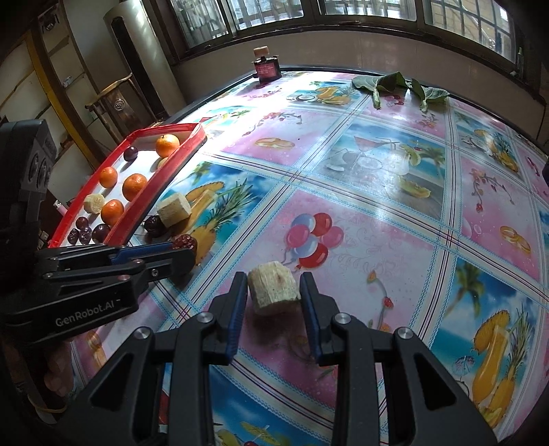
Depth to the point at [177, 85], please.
58.2 in

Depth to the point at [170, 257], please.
5.3 in

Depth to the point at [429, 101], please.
9.1 in

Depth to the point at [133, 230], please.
8.0 in

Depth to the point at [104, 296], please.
2.6 in

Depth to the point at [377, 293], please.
4.6 in

